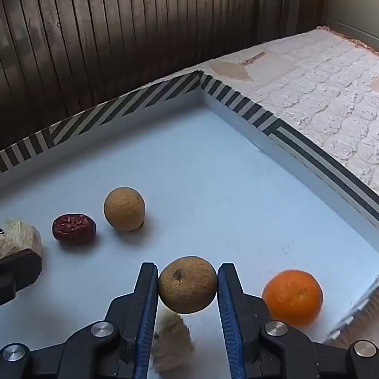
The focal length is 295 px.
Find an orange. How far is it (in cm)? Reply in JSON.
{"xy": [292, 298], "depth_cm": 12.9}
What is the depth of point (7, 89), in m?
0.303
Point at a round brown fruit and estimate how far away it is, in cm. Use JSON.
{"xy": [187, 283], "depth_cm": 11.1}
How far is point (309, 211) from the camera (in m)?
0.192
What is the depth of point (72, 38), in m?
0.327
